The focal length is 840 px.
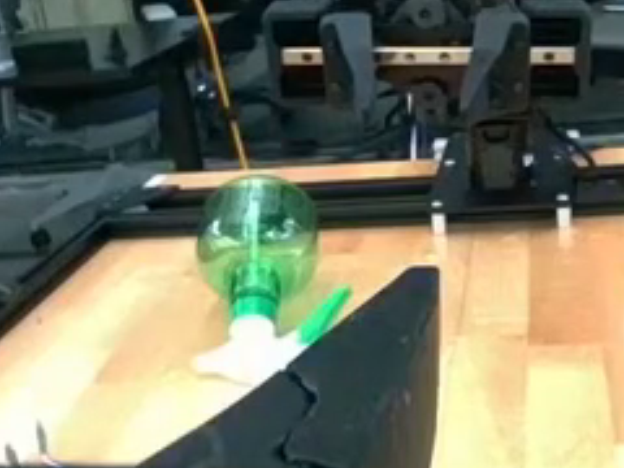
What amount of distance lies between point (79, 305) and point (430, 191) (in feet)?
1.036

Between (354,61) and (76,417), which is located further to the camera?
(76,417)

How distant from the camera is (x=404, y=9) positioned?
1.589 feet

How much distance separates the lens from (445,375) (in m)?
0.525

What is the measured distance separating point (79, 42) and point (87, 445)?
181.8 cm

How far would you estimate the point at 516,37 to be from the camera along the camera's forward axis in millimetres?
463

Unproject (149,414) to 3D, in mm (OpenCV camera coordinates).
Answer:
(-95, 108, 544)

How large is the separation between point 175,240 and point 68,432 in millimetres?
289

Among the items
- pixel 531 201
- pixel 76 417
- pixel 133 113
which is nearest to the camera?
pixel 76 417

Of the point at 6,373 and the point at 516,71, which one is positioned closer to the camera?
the point at 516,71

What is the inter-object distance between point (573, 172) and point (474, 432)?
13.47 inches

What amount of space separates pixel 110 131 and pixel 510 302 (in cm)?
296.2

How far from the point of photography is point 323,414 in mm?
68

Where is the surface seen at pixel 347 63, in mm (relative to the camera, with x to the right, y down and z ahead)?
(21, -98, 483)

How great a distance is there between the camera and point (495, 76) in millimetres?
466

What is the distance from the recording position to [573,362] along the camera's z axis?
0.511m

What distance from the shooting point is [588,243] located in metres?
0.660

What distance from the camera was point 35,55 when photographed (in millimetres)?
2172

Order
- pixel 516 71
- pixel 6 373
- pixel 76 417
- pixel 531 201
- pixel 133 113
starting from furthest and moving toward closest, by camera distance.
pixel 133 113 > pixel 531 201 > pixel 6 373 > pixel 76 417 > pixel 516 71

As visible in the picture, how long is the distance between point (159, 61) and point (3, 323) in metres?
1.661

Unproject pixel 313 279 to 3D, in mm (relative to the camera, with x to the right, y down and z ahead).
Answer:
(4, 35, 682)

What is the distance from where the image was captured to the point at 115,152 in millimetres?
3508
